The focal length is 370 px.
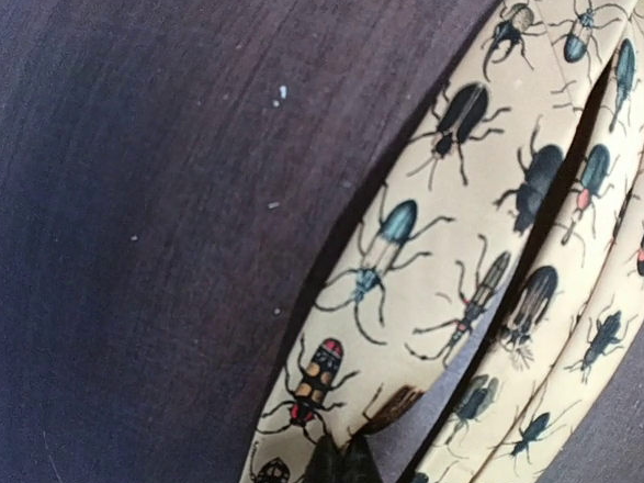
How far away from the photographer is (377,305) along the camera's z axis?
0.081m

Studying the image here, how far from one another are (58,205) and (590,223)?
15.3 cm

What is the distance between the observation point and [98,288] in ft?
0.308

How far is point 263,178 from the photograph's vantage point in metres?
0.090

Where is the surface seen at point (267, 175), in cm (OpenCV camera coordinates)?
(-1.4, -1.6, 9.0)

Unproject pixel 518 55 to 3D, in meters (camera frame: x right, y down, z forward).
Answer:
(0.049, -0.048, 0.077)

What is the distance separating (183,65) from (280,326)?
0.247 ft

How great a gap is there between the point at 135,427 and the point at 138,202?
69mm

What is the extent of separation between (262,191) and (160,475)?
97 millimetres

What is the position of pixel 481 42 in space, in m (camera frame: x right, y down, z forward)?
(0.041, -0.053, 0.082)

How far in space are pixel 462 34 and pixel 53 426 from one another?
183 millimetres

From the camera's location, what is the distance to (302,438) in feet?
0.274

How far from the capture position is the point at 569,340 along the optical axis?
0.278 feet

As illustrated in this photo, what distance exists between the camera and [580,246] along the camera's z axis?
0.268 feet

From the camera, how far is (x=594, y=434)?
0.090m

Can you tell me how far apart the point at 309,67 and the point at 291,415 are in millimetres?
88

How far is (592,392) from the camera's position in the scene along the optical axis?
0.083m

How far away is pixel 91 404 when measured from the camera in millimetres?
96
